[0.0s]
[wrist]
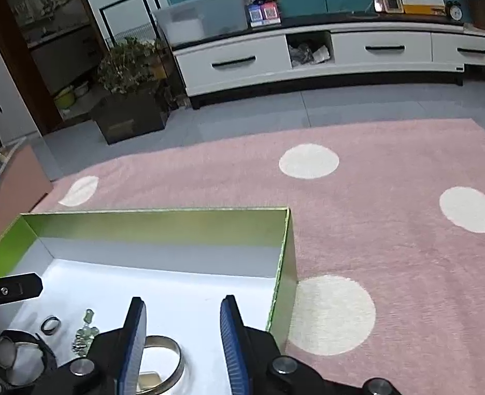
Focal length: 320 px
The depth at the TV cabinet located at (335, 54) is 153 centimeters.
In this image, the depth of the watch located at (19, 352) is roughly 22 centimeters.
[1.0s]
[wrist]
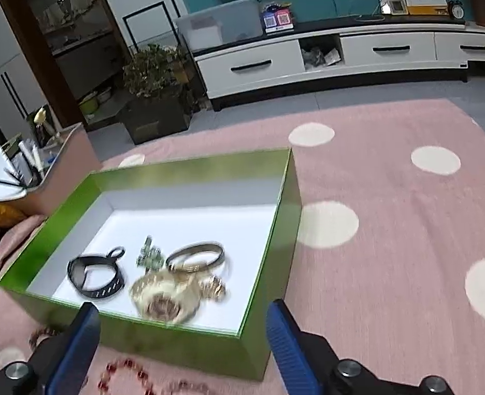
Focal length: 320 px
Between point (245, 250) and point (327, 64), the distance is 169 centimeters.
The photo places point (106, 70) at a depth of 331 centimeters.
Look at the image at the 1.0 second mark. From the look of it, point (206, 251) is 33 centimeters from the camera.
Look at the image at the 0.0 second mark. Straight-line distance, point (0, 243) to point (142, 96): 147 centimeters.
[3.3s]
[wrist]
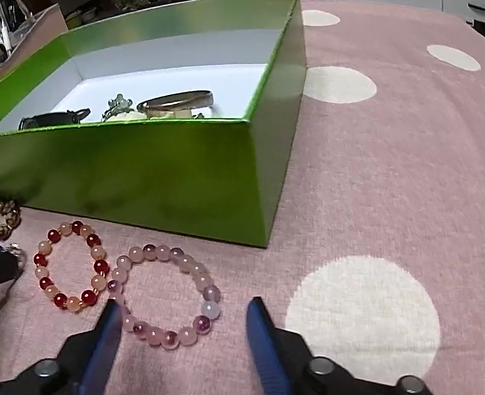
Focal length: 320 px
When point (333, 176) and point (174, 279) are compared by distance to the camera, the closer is point (174, 279).
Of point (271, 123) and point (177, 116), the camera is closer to point (271, 123).
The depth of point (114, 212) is 17 centimeters.
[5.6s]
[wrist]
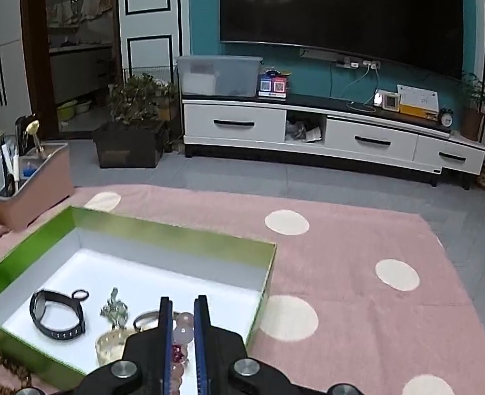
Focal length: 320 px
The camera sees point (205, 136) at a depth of 189 centimeters.
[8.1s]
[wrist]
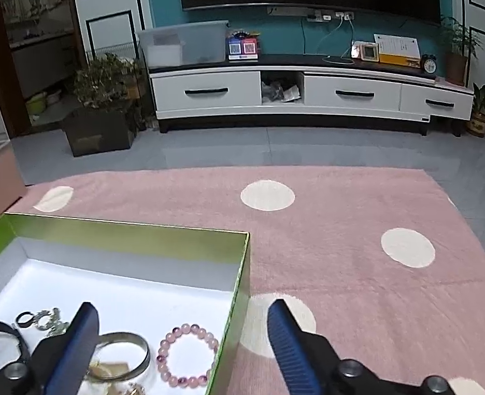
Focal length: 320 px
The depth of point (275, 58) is 171 centimeters.
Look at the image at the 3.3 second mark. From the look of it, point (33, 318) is 14 centimeters from the camera.
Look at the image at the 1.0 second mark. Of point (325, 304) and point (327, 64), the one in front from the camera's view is point (325, 304).
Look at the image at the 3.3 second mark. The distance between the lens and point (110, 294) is 14 centimeters.
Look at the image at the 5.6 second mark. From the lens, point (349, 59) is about 186 centimeters away.
